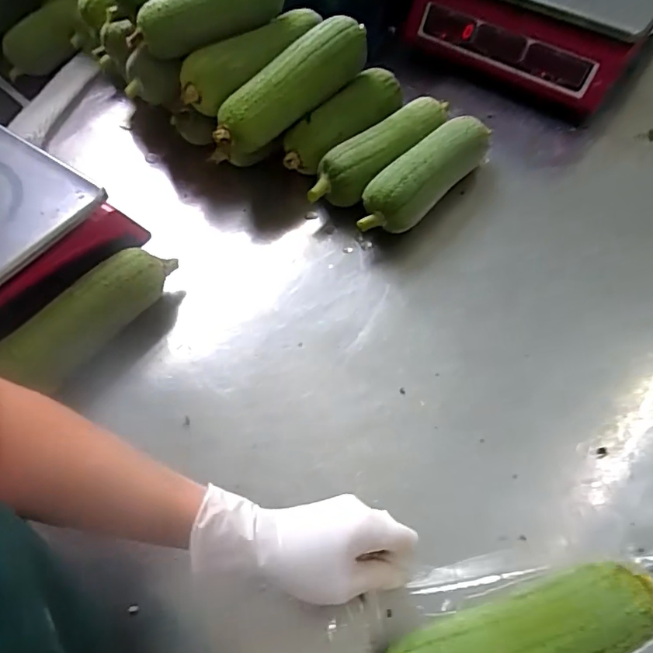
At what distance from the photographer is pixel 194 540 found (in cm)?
31.4

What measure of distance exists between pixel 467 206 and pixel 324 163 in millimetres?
178

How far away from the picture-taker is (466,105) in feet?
2.274

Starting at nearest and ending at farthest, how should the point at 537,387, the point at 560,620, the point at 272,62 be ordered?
1. the point at 560,620
2. the point at 537,387
3. the point at 272,62

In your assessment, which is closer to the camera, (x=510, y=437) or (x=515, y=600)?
(x=515, y=600)

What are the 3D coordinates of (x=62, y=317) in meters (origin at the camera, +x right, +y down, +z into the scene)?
(-0.250, -0.009, 0.467)

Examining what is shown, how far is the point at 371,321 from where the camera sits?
51.6 centimetres

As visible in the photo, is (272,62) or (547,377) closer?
(547,377)

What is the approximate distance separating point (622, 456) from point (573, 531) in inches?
3.36

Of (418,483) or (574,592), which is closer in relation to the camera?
(574,592)

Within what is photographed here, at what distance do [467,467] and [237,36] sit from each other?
1.777ft

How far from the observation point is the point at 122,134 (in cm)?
70.7

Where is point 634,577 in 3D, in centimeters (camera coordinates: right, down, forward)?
(20.6, 16.8, 33.3)

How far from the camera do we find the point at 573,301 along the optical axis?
529mm

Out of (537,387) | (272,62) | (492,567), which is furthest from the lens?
(272,62)

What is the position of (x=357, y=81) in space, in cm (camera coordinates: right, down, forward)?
(3.7, -29.7, 62.3)

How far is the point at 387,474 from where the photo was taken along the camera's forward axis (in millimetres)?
431

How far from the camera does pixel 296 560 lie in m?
0.316

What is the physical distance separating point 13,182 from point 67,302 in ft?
0.450

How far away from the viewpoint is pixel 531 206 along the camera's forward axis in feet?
1.988

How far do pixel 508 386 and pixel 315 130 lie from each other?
362 millimetres

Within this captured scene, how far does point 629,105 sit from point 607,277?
1.053ft

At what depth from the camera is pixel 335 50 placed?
58.5 centimetres
